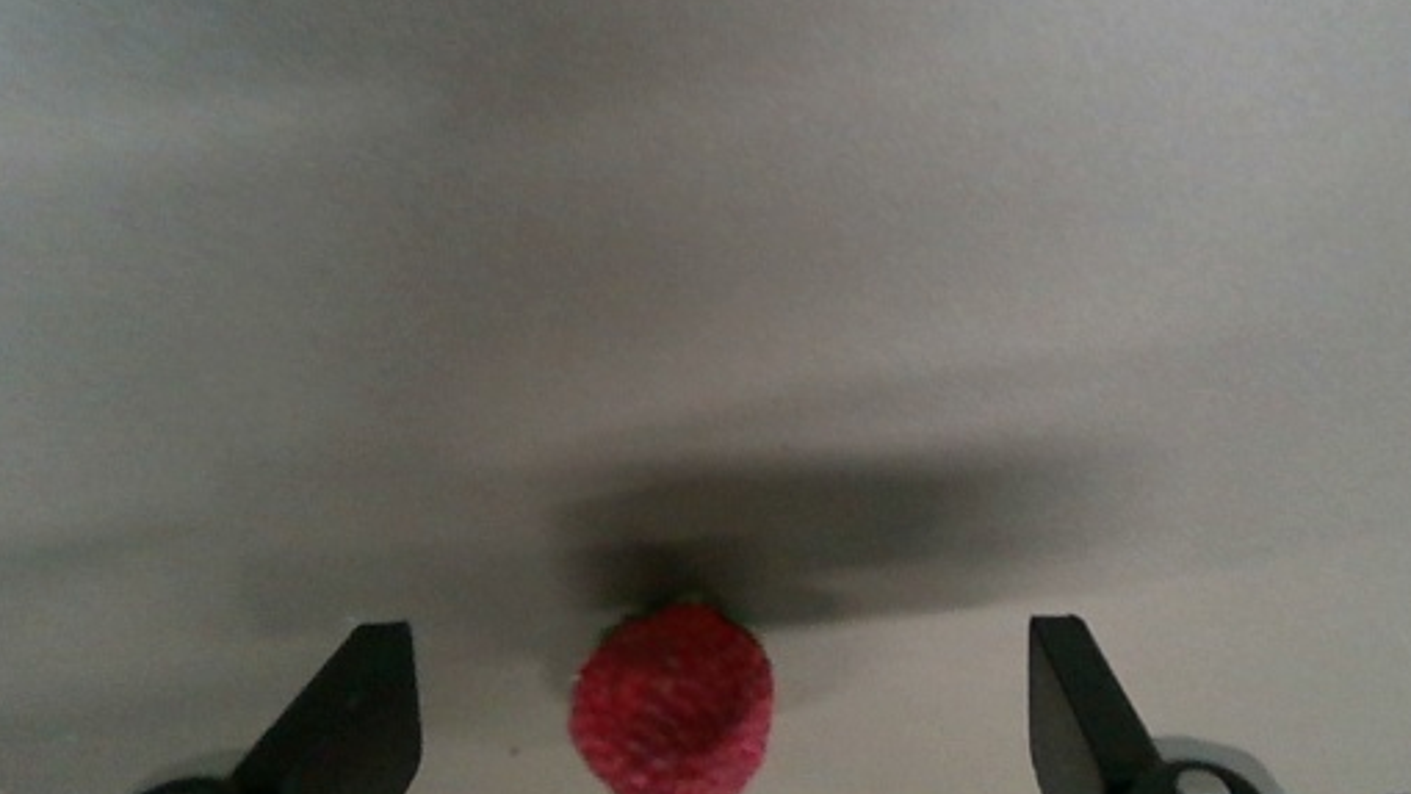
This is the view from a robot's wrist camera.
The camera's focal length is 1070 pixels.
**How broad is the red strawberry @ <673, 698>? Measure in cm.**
3.0cm

